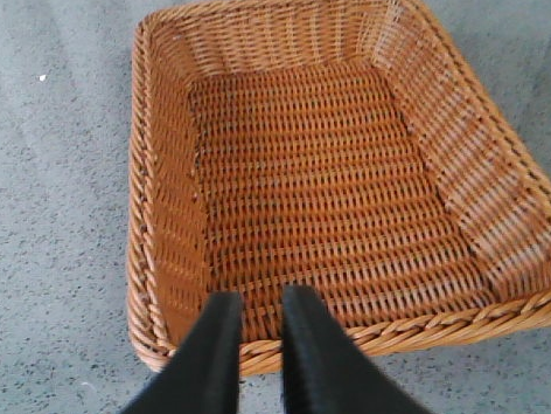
Are the camera and point (201, 30) separated by more than 30 centimetres? Reply YES or NO.
Answer:
YES
Quick one: depth of point (182, 349), in centimeters? Digits only.
Answer:
8.9
need distance point (12, 213) to point (263, 354)
Report lengths in centimeters. Digits only.
Answer:
24.4
What depth does the camera see point (311, 305) at, in centimeters? Digits only.
Answer:
10.4
If you measured from the camera, would point (263, 354) or point (258, 394) be closer?
Answer:
point (263, 354)
